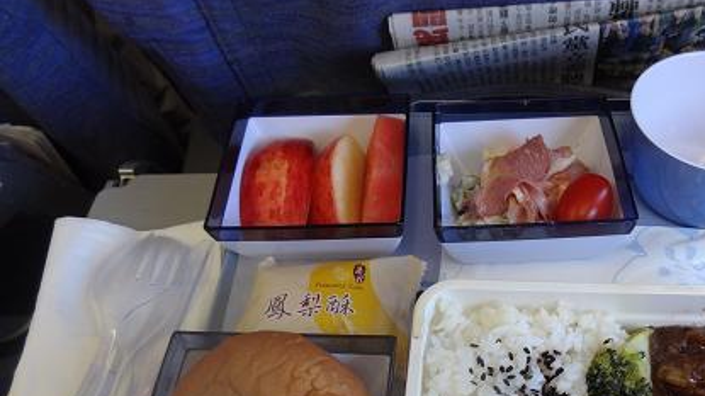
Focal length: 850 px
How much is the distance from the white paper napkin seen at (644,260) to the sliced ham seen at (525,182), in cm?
6.0 centimetres.
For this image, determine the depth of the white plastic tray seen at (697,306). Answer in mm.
326 millimetres.
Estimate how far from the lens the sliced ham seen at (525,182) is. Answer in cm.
34.5 centimetres.
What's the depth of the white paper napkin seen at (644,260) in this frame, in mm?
356 millimetres.
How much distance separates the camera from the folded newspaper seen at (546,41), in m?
0.362 metres.
